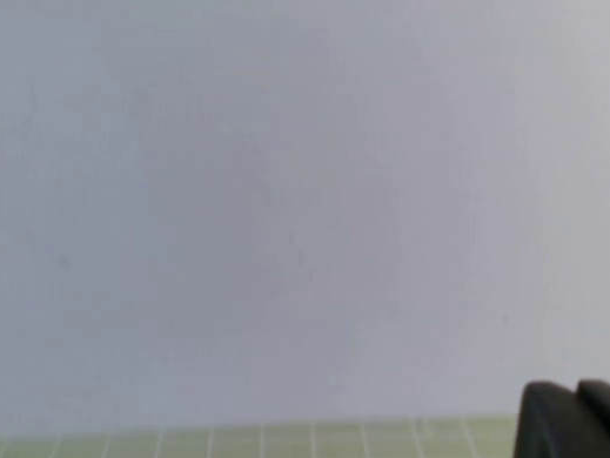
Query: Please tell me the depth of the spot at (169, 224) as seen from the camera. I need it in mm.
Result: 598 millimetres from the camera.
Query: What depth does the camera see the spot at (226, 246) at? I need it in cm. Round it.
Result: 61 centimetres, roughly.
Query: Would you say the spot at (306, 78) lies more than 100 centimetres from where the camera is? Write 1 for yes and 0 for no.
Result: 0
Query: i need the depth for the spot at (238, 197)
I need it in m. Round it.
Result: Approximately 0.59 metres.
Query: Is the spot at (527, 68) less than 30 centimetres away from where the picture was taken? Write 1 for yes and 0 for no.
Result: 0
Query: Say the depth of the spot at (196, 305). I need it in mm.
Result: About 621 millimetres.
